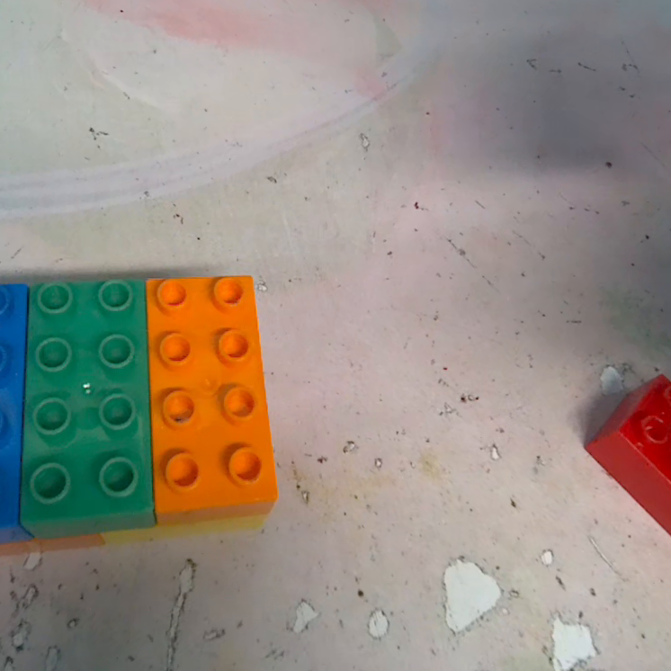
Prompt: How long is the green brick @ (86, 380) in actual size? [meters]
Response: 0.065 metres, roughly.

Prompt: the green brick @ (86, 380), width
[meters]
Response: Close to 0.030 metres.

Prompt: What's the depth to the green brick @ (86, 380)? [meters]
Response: It's 0.163 metres away.

